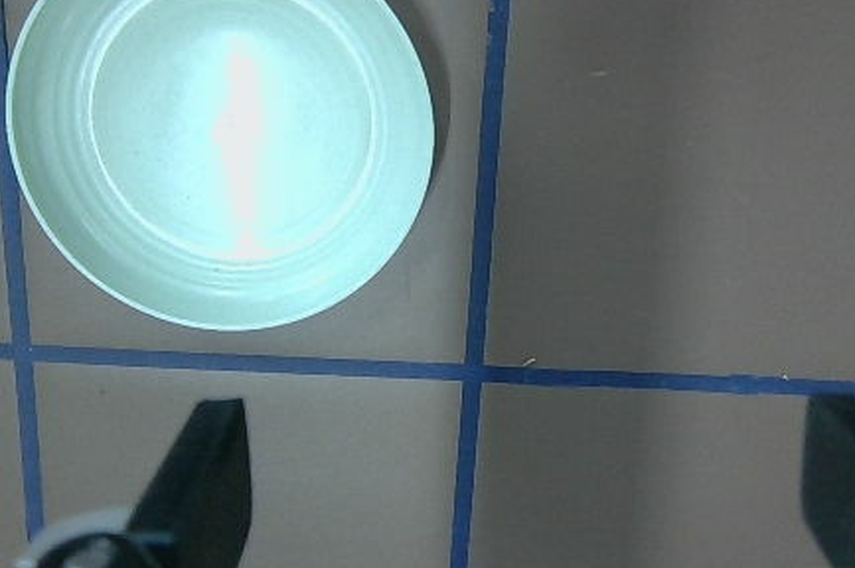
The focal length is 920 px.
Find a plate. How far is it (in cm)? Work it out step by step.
Location: (220, 115)
Edge pixels: (6, 121), (431, 121)
Size in the image = 431 - 6 = 425 px
Actual size ≈ 19.8 cm
Distance from the camera = focal length * actual size / size in the image = 920 * 19.8 / 425 = 42.9 cm
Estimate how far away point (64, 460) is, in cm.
50.9
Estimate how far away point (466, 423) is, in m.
0.503
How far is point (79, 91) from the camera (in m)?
0.441
